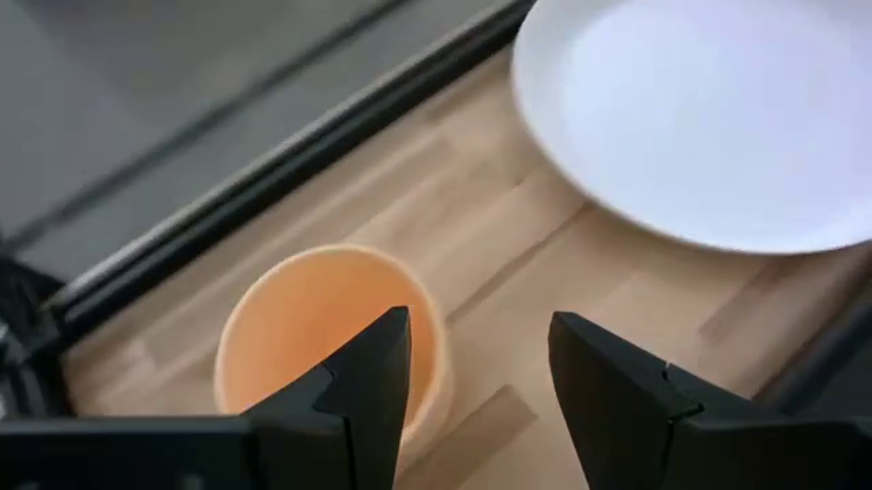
**Question:** In the camera's view, which way, right or left, should the orange cup at column 322, row 294 be pushed to move it away from the gripper?
Options: left | right
**Answer:** left

**Question:** If the plate at column 695, row 100 were pushed a little toward the right edge of the frame, would it get farther from the centre?
Options: no | yes
**Answer:** yes

**Question:** In which direction, right or left, would the plate at column 695, row 100 travel across the frame if it were taken away from the middle?
Options: right | left
**Answer:** right

**Question:** If the gripper and the orange cup at column 322, row 294 were listed in the camera's left-to-right order, would the orange cup at column 322, row 294 come first?
Options: yes | no
**Answer:** yes

